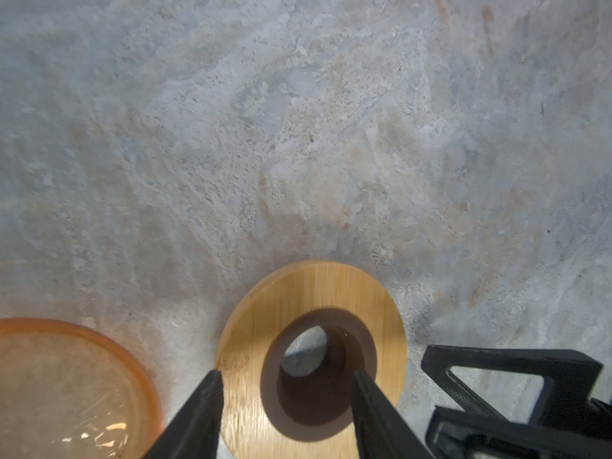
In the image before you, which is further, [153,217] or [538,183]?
[538,183]

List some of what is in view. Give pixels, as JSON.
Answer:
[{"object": "wooden ring", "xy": [311, 302]}]

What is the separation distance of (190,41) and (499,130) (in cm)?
21.0

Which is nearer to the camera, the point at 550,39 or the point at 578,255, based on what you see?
the point at 550,39

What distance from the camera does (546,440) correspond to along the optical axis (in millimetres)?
90

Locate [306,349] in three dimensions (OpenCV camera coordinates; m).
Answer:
(0.000, 0.066, 0.148)

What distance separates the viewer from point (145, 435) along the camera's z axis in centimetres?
11.8

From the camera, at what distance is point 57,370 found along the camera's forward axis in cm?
10.4

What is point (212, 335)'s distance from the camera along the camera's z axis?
12.8 centimetres

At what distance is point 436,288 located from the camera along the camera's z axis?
0.597 ft

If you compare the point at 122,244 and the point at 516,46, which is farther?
the point at 516,46

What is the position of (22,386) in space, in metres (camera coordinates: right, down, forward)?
(-0.119, 0.062, 0.099)

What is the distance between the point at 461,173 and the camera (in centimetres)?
18.6

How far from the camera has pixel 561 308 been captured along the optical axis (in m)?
0.23

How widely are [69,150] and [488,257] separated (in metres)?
0.26

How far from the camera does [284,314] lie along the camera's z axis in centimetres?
11.5

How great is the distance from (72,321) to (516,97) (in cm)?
30.4

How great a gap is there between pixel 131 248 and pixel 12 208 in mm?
45
